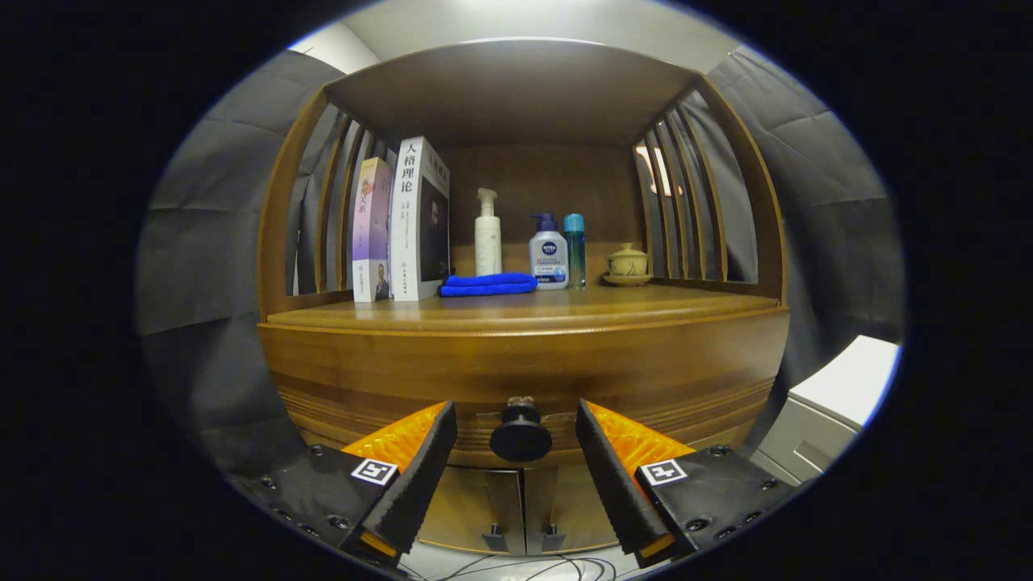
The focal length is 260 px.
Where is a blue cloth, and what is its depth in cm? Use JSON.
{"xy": [507, 283], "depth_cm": 36.7}
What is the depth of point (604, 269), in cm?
53.4
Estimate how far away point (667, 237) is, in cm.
42.2
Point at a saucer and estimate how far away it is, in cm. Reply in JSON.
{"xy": [625, 281], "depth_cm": 42.4}
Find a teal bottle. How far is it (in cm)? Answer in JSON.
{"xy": [571, 220], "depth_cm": 42.0}
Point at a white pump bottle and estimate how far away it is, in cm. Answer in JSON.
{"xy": [486, 224], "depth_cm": 40.8}
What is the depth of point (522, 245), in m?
0.524
